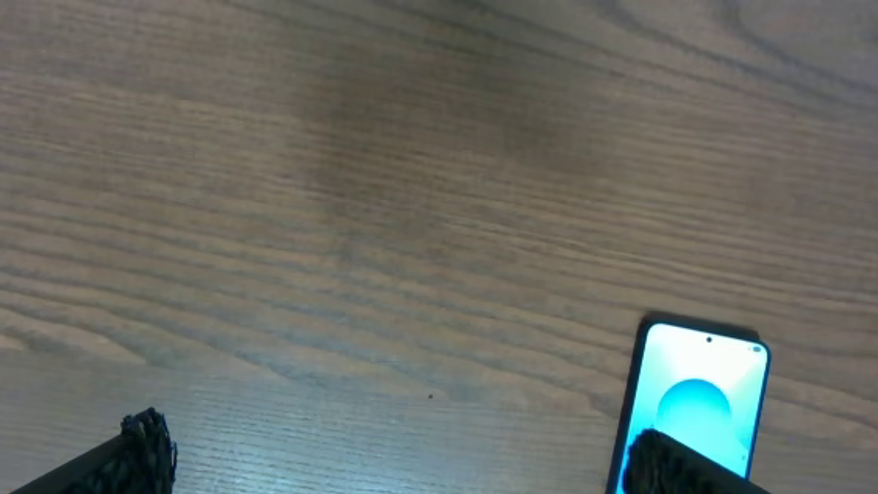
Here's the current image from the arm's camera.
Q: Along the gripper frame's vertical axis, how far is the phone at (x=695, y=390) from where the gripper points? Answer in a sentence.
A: Go 10.4 cm down.
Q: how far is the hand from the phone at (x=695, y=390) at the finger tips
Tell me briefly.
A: Looks like 24.8 cm.
